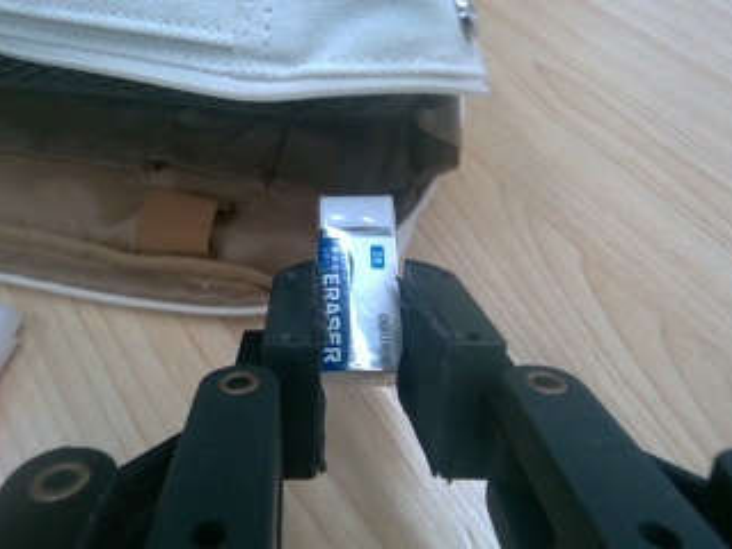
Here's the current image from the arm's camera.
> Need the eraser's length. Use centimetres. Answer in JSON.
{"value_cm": 3.5}
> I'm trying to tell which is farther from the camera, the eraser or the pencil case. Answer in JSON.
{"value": "pencil case"}
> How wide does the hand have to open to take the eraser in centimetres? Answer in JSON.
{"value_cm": 1.4}
